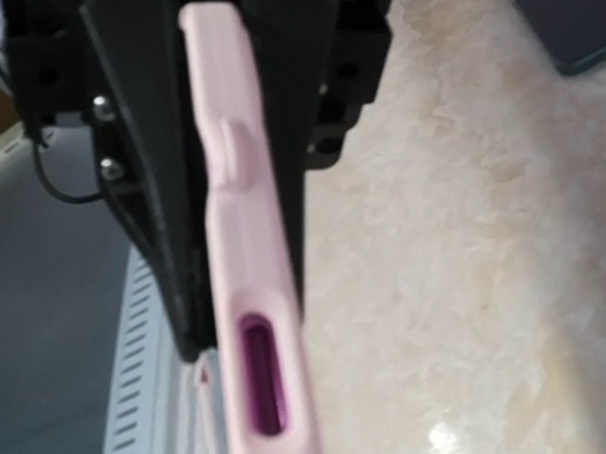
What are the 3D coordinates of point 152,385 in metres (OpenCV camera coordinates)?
(-0.090, 0.095, 0.419)

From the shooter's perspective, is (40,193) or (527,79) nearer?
(527,79)

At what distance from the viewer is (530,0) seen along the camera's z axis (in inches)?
16.46

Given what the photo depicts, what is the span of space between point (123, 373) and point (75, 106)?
0.288 m

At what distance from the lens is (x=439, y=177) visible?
389mm

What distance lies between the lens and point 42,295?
0.568 metres

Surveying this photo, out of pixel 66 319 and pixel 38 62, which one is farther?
pixel 66 319

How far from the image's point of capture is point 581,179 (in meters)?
0.330

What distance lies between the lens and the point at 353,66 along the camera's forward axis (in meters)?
0.195

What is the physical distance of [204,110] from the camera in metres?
0.126

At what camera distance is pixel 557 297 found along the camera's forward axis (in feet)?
0.987

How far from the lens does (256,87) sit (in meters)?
0.135

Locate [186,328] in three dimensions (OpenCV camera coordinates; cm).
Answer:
(-2.2, 1.9, 13.3)

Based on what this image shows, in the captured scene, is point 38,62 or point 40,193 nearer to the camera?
point 38,62

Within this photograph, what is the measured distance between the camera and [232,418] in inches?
3.61

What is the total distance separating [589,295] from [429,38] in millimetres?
243

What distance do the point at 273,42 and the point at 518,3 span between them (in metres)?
0.320

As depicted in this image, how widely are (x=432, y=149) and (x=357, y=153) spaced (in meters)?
0.055

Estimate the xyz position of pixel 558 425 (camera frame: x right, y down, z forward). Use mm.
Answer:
(100, 77, 266)

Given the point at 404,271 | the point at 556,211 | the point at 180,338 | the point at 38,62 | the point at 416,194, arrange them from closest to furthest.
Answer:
the point at 180,338
the point at 38,62
the point at 556,211
the point at 404,271
the point at 416,194

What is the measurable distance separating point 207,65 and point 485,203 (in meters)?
0.250

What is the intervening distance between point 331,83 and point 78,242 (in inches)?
17.39

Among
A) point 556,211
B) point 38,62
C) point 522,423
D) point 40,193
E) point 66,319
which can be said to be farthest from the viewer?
point 40,193
